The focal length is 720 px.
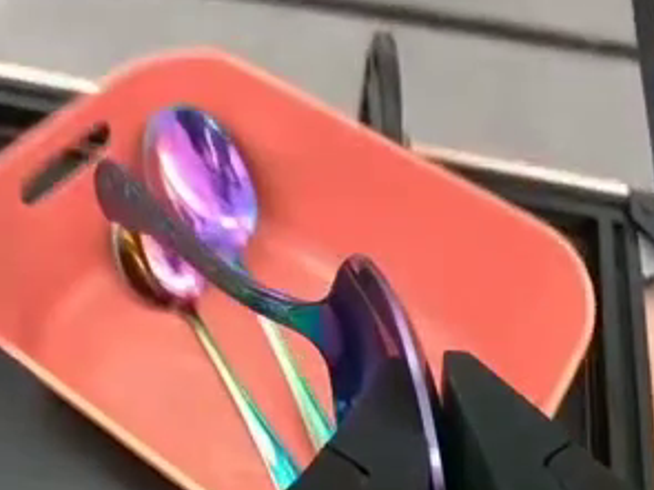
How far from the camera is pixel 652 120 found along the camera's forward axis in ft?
5.470

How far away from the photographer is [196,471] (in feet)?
0.896

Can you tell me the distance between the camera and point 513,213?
261 mm

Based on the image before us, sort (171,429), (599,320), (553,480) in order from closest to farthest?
(553,480) → (171,429) → (599,320)

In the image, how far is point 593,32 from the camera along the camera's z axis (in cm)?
184.5

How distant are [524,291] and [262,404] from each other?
0.372ft

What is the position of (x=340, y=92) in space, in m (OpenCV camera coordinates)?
(0.031, -0.343, 1.625)

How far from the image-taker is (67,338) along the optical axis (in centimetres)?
30.1

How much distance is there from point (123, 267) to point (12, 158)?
6.8 cm

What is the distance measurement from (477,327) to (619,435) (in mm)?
72

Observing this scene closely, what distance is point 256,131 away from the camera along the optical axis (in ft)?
0.989

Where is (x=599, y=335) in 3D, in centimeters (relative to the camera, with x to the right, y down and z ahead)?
(12.2, 4.1, 31.6)

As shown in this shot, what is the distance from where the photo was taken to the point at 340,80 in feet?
5.418

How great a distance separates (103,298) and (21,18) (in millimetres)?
1613

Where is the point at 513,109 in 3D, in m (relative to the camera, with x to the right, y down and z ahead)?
(0.432, -0.312, 1.656)

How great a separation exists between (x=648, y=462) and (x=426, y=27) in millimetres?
1661

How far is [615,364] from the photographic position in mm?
305

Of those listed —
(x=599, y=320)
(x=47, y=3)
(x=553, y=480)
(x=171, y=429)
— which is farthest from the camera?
(x=47, y=3)

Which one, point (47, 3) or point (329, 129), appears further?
point (47, 3)

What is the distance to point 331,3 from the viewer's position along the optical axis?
71.87 inches

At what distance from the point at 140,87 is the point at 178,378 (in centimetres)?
11.9

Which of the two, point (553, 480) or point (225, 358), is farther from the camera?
point (225, 358)

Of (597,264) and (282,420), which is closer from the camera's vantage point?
(282,420)
